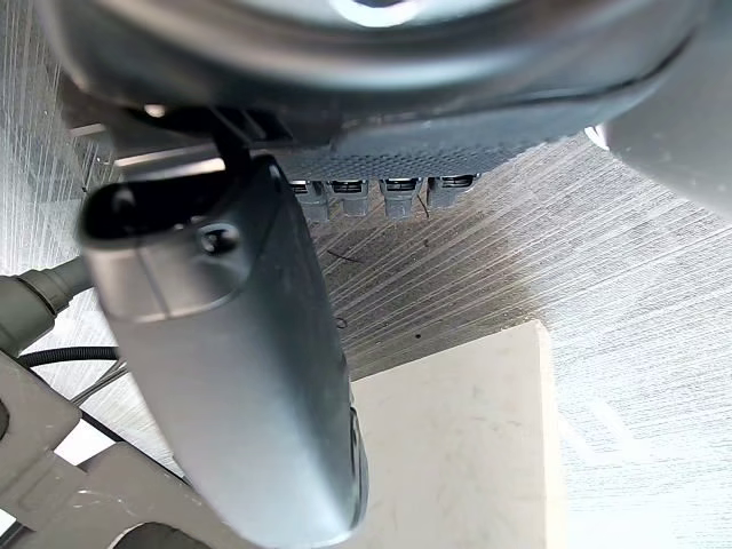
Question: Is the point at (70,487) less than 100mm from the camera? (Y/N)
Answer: N

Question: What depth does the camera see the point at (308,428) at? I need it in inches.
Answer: 3in

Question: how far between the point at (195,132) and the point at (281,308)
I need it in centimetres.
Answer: 3cm

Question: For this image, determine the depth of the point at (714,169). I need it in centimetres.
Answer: 7cm

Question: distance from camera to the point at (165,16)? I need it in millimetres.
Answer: 44mm

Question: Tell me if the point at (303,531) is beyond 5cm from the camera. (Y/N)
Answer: Y

